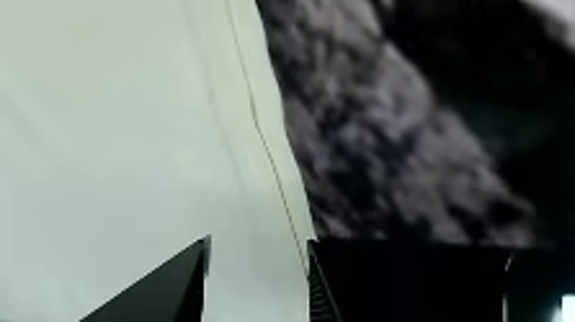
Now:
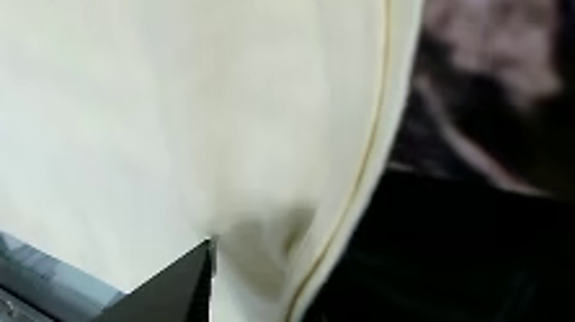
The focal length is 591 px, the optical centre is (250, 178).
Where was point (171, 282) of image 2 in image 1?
on the gripper
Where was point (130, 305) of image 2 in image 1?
on the gripper
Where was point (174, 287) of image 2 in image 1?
on the gripper
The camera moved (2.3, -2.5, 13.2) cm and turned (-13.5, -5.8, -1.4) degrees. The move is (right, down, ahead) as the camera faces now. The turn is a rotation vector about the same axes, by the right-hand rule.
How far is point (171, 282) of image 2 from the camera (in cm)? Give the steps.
Match in image 1: it moves with the camera, so can't triangulate
Estimated depth ≈ 15.7 cm
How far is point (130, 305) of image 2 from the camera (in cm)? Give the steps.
Match in image 1: it moves with the camera, so can't triangulate
Estimated depth ≈ 14.2 cm
